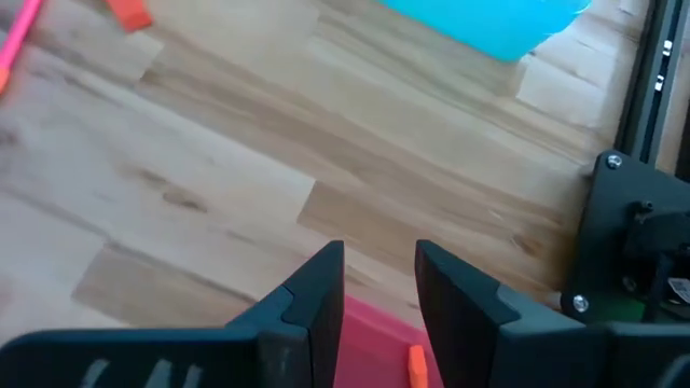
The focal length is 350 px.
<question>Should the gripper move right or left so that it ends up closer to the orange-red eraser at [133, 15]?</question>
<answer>left</answer>
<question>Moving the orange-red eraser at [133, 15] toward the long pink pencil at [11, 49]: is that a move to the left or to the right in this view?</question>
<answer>left</answer>
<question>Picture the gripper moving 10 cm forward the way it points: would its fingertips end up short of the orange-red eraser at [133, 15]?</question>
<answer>yes</answer>
